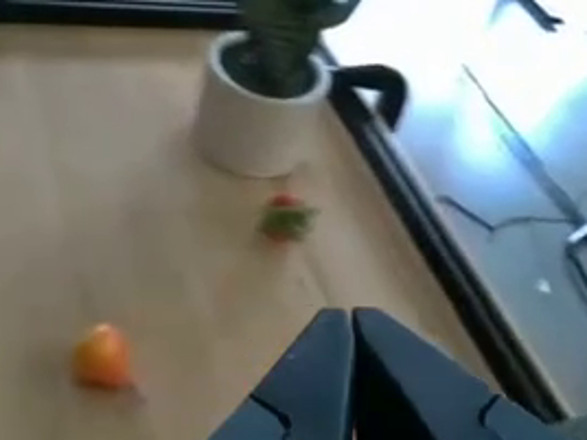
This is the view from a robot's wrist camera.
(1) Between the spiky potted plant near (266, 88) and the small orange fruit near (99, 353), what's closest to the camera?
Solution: small orange fruit
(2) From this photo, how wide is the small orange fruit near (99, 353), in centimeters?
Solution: 2.9
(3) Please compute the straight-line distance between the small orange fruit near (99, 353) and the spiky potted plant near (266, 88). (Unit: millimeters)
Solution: 235
